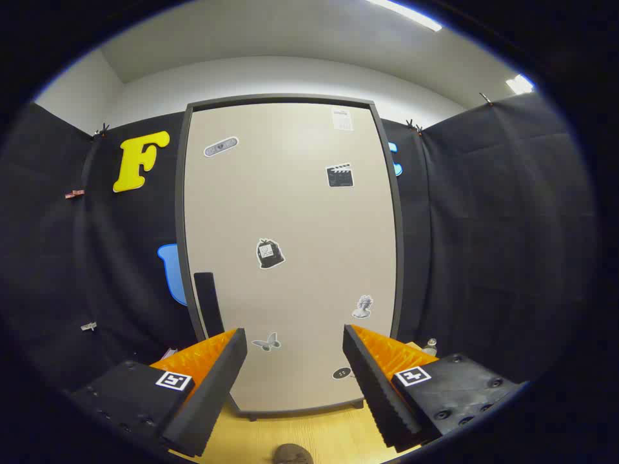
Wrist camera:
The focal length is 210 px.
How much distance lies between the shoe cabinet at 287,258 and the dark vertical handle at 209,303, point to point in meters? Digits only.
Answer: 0.157
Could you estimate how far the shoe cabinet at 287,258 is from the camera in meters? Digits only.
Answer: 0.323
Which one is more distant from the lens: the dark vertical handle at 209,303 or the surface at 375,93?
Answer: surface at 375,93
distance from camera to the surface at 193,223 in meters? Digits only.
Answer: 0.301
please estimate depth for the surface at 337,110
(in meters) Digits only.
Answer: 0.349
